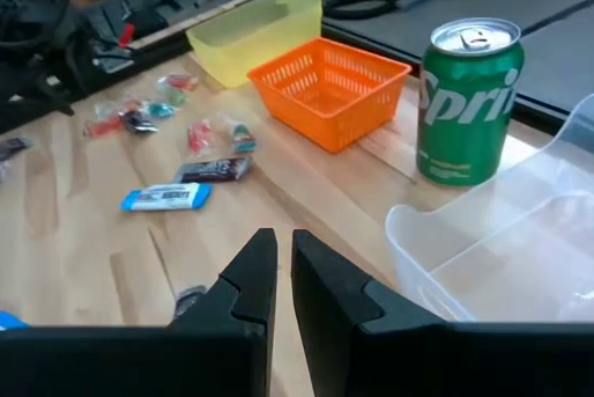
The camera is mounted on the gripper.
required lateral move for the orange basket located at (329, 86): right
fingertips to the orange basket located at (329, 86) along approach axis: 0.38 meters
